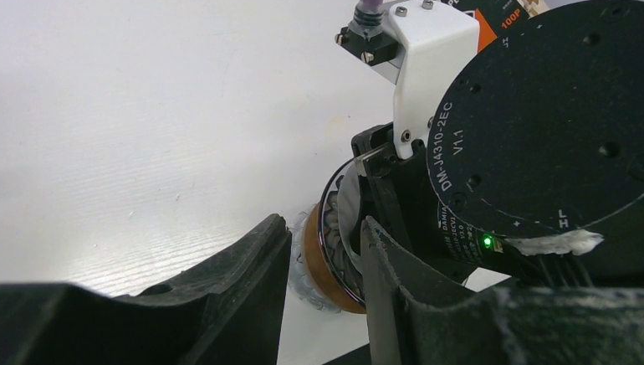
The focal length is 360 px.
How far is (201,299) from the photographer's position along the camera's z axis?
0.06 metres

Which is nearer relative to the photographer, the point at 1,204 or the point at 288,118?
the point at 1,204

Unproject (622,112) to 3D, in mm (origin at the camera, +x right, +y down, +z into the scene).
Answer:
(77, -18, 89)

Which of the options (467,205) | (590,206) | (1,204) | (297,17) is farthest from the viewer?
(297,17)

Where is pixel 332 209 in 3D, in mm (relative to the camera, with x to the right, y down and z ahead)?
(7, 17, 229)

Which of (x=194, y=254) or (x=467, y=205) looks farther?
(x=194, y=254)

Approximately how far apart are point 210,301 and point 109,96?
0.39 meters

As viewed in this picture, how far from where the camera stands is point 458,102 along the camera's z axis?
0.13 metres

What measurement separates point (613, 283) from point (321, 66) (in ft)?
1.34

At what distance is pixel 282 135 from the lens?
414 millimetres

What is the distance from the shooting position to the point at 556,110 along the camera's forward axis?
10.1 centimetres

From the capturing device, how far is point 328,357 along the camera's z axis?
1.142ft

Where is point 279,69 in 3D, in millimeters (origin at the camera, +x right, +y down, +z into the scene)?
(-51, -137, 443)

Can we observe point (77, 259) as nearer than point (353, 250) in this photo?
No

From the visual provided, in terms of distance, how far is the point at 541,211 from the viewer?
9.7cm

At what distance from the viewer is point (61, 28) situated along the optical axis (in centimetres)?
38.9

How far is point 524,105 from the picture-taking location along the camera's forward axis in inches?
4.27

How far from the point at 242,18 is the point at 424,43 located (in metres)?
0.36

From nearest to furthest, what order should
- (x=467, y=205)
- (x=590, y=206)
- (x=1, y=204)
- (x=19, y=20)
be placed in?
1. (x=590, y=206)
2. (x=467, y=205)
3. (x=1, y=204)
4. (x=19, y=20)

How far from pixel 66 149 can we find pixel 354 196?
11.72 inches

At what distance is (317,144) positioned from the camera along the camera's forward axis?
0.42 meters

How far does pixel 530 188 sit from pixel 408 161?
8.3 cm
